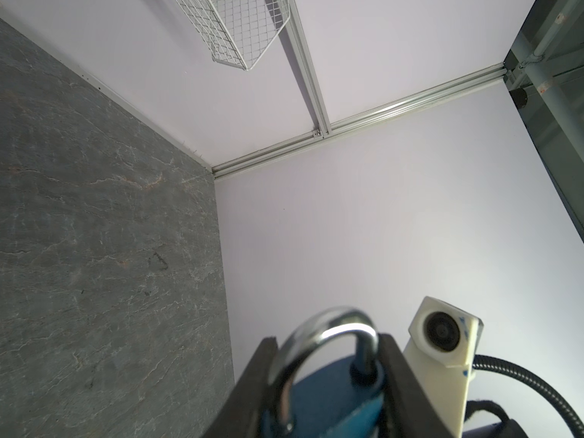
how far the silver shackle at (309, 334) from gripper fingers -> About 30 millimetres.
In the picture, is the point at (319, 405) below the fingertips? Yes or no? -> Yes.
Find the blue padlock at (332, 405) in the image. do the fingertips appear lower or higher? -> Higher.
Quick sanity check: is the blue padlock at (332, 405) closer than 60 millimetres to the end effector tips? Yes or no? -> Yes.
